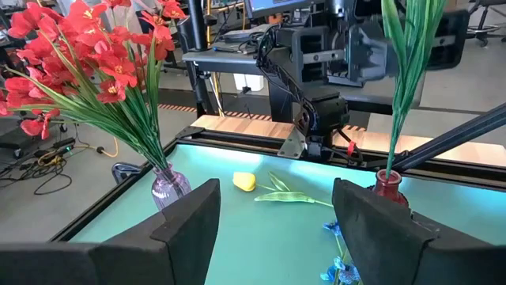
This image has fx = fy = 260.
Which side of the purple vase at pixel (171,187), right or left in the camera view, faces away from the red vase at pixel (385,189)?
=> left
Which way would a fan aimed from the purple vase at pixel (171,187) at the red vase at pixel (385,189) push the air, right or left as seen by the camera?
=> right
